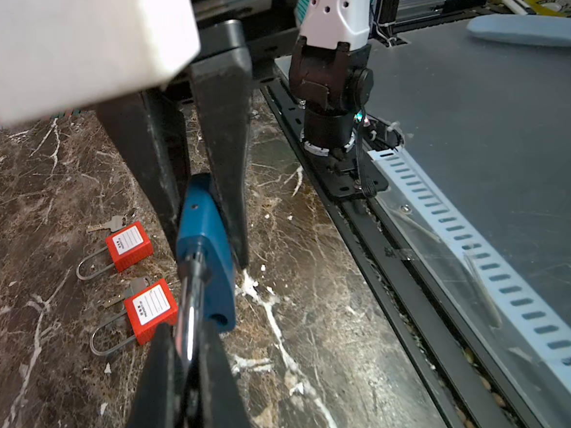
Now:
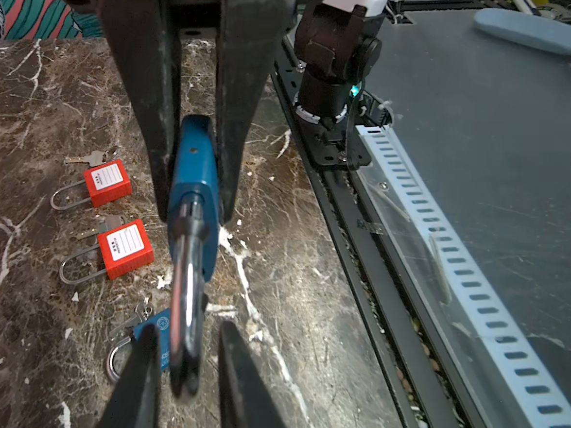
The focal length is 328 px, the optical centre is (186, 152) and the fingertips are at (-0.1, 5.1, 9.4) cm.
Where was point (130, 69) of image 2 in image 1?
[128, 150]
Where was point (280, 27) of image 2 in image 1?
[245, 88]
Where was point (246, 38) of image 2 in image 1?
[216, 104]
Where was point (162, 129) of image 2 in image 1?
[165, 195]
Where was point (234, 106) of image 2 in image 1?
[222, 163]
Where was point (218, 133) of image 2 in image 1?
[217, 187]
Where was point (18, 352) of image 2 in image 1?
out of view
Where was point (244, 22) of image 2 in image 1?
[211, 92]
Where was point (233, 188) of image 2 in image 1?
[240, 234]
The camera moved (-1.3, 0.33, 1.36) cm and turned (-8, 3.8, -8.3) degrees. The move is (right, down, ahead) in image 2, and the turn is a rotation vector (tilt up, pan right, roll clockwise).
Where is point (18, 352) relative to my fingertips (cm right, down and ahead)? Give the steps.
Match in image 1: out of view, so can't triangulate
Estimated depth: about 27.1 cm
Right of the camera: about -13.9 cm
Down from the camera: about 15.6 cm
From the fingertips = (right, down, depth) - fingertips = (-13.9, 15.6, 27.1) - (-0.1, 5.1, 9.4) = (-13.8, 10.5, 17.7) cm
Between the fingers? no
